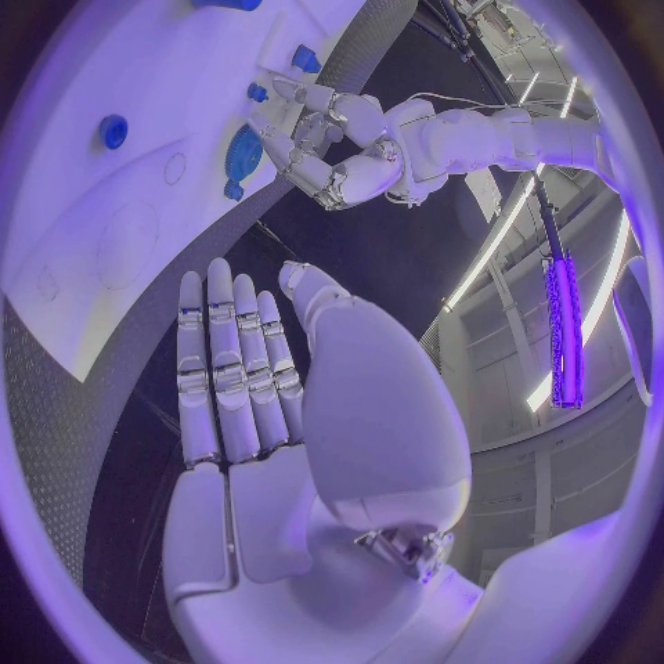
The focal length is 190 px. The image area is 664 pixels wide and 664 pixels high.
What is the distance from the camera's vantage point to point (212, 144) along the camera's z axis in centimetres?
12.1

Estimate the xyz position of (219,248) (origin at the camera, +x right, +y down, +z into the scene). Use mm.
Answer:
(-175, -109, 268)

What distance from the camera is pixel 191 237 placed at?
6.84 inches

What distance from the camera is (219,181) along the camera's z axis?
0.167 metres

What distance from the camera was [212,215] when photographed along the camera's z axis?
192 millimetres

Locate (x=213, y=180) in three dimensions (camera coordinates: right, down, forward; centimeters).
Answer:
(-12.1, -13.0, 15.6)

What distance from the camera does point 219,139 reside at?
12.4 cm

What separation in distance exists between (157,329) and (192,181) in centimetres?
16.3

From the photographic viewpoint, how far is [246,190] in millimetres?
242

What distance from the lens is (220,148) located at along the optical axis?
135 millimetres

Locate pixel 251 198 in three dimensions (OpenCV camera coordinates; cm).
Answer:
(-12.7, -18.2, 27.5)

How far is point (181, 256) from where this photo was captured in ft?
0.600

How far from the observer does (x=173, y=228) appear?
0.136m
